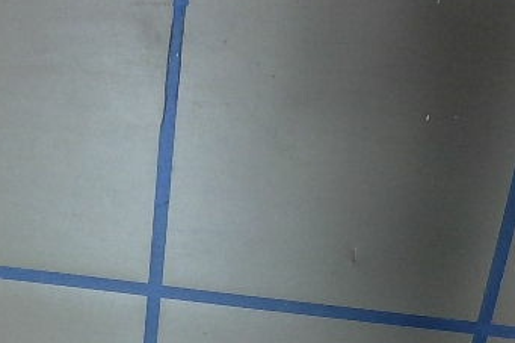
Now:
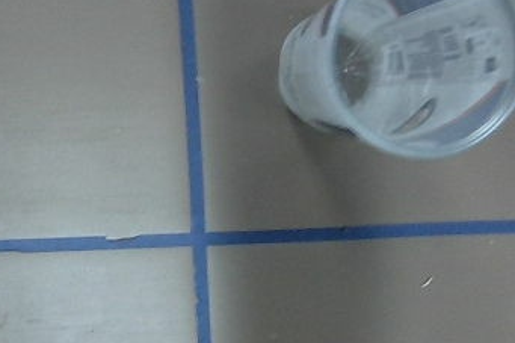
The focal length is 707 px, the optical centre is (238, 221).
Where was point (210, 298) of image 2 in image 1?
out of view
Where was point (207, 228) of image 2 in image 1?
out of view
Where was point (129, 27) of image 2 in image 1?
out of view
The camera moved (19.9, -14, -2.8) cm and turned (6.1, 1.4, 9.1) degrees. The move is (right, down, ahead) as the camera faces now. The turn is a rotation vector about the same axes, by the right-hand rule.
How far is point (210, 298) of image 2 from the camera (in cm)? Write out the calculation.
In image 1: out of view, so can't triangulate
Depth by eye ≈ 49.6 cm
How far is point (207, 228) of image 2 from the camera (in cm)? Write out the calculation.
In image 1: out of view, so can't triangulate
Depth by eye ≈ 48.5 cm
